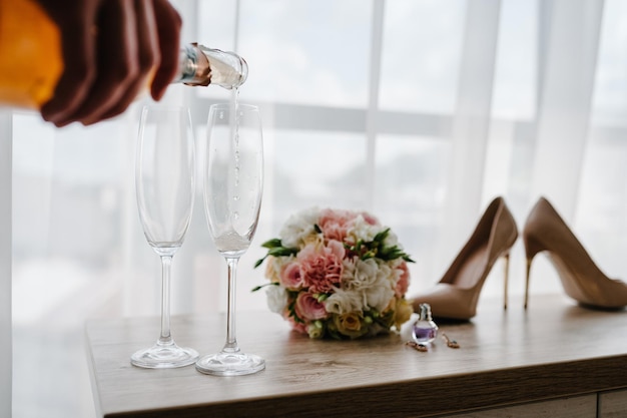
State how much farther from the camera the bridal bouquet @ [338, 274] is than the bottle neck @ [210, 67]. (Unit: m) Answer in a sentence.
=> I'd say 0.25 metres.
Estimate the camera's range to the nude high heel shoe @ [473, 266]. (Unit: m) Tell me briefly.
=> About 1.48 metres.
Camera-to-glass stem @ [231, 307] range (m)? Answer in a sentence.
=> It's about 1.13 metres away.
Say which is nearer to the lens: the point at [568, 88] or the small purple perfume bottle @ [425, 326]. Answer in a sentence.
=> The small purple perfume bottle @ [425, 326] is nearer.
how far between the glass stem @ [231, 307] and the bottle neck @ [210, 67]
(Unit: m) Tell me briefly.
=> Just about 0.27 metres.
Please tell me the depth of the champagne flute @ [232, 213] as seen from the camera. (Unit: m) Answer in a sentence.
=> That's 1.07 metres.
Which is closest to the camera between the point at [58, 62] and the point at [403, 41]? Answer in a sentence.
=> The point at [58, 62] sits closer.
